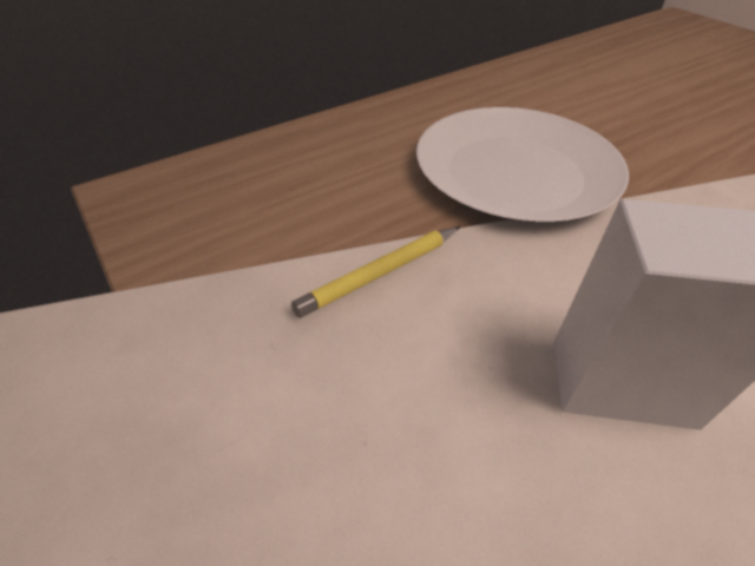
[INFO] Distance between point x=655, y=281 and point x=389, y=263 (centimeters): 15
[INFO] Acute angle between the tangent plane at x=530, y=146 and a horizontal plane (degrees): 1
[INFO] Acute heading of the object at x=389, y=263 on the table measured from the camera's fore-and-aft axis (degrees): 54
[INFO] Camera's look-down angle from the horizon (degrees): 47
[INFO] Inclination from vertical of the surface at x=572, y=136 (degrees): 62
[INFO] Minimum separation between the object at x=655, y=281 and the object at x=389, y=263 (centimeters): 9
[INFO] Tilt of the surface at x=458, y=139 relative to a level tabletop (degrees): 25
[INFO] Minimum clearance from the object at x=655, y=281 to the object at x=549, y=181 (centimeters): 8
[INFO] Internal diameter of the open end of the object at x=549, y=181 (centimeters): 15
